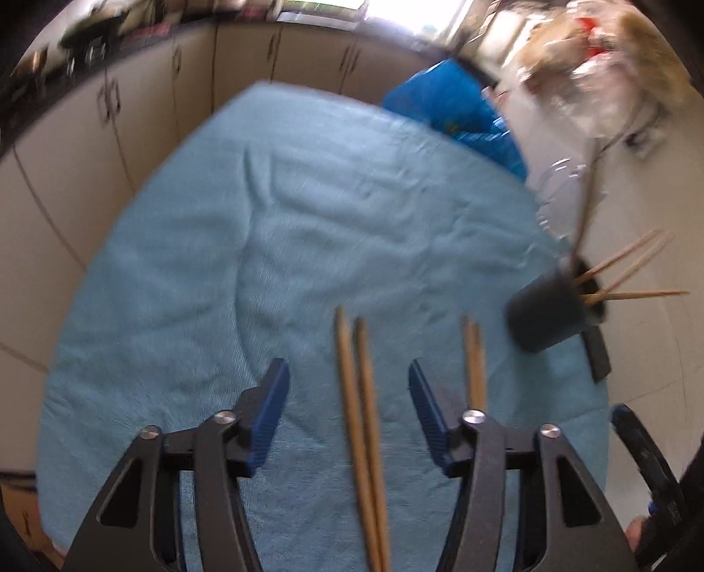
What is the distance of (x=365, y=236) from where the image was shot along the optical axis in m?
0.26

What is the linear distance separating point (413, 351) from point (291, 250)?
13.2 centimetres

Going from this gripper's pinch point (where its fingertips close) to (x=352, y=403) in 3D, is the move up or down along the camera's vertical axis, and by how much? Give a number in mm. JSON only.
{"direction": "down", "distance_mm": 42}

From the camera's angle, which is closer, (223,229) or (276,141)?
(223,229)

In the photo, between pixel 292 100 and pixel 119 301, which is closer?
pixel 119 301

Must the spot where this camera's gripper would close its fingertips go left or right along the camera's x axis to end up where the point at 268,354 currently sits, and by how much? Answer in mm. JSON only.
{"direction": "left", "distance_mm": 56}

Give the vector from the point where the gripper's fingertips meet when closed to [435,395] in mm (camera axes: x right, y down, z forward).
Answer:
(30, 1, -44)

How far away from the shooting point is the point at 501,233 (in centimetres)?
33.7

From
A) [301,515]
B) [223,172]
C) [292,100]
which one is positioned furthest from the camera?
[292,100]

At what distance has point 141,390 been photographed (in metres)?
0.14

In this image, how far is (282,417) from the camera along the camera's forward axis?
0.533 ft

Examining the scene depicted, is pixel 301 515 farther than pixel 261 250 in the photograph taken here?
No

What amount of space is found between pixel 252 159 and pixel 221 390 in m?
0.24

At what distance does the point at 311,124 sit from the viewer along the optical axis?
332 millimetres

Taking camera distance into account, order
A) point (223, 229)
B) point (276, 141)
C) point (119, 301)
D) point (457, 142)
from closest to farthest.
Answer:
point (119, 301)
point (223, 229)
point (276, 141)
point (457, 142)

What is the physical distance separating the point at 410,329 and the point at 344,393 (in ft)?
0.26

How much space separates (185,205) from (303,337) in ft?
0.56

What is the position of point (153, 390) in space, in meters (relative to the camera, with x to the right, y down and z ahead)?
(-0.133, 0.066, 0.140)

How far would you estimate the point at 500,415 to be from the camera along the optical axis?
0.679 feet

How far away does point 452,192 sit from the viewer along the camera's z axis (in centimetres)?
34.6

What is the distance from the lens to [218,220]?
21.6cm

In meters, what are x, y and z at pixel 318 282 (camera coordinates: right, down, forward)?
(-0.025, -0.010, 0.217)

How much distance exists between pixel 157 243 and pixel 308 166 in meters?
0.18

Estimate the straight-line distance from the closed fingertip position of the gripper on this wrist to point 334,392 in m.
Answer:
0.06

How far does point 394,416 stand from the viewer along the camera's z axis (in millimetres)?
184

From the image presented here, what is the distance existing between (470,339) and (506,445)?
0.18 meters

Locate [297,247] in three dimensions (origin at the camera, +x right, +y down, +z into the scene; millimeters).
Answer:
(-45, -41, 227)
